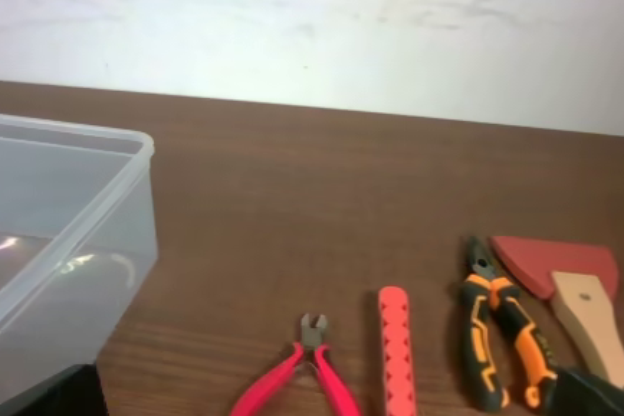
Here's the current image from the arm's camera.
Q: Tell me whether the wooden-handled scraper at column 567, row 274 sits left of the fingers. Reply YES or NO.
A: NO
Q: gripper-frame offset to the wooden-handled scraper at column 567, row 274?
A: right 181 mm, then down 111 mm, then forward 227 mm
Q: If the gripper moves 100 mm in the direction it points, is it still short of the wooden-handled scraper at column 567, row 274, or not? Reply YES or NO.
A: YES
